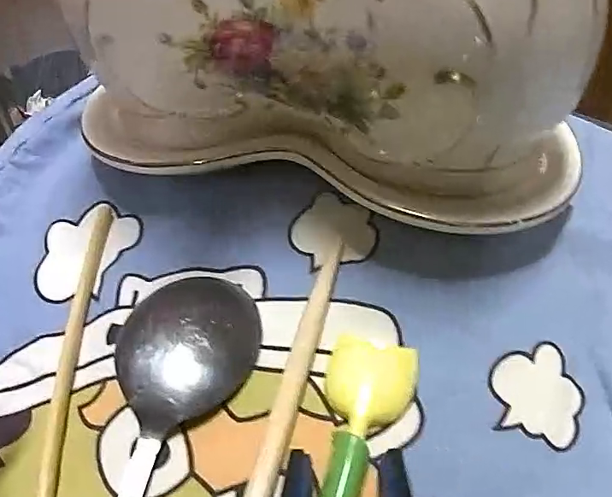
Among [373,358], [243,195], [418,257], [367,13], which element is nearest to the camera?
[367,13]

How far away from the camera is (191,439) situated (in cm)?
12.9

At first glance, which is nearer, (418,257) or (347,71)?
(347,71)

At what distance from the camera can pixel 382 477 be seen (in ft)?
0.355

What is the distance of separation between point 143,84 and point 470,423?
5.39 inches

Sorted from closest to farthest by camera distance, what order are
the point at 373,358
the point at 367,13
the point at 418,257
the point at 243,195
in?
1. the point at 367,13
2. the point at 373,358
3. the point at 418,257
4. the point at 243,195

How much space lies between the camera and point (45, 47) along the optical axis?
0.866 metres

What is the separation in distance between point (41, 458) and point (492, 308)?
0.460 ft

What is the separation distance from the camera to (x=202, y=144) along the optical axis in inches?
6.80

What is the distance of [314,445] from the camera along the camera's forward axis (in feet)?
0.417

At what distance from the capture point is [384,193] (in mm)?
154

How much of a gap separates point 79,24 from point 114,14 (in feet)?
0.054

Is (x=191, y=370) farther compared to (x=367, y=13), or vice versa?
(x=191, y=370)

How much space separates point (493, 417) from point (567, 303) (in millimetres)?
48

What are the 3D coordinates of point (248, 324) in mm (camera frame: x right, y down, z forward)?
(-17, 22, 152)

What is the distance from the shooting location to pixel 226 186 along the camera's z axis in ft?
0.626

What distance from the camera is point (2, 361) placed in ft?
0.479

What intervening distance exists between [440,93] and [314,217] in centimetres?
6.9

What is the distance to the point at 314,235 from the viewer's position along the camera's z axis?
17.4cm

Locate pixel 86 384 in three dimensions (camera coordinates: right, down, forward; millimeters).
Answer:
(-65, 37, 140)

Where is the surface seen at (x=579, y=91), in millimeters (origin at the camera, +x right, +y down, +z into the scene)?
(76, -48, 132)

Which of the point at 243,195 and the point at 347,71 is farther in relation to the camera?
the point at 243,195

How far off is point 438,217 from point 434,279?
0.023 meters
